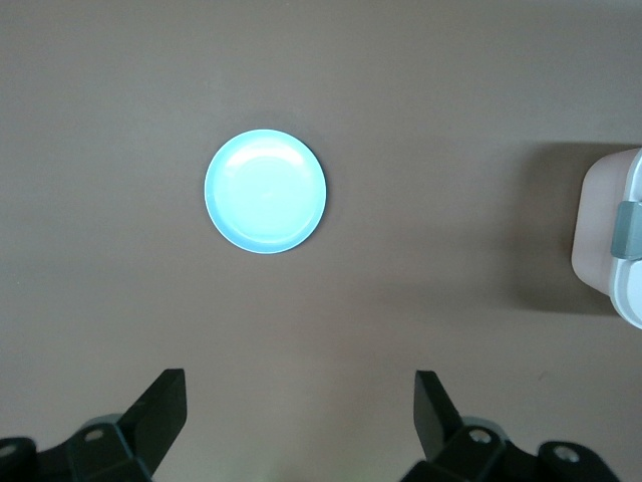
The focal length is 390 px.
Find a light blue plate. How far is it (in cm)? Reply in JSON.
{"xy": [264, 178], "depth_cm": 59.0}
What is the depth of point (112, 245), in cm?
62.9
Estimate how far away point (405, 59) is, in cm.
55.8
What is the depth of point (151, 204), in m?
0.614
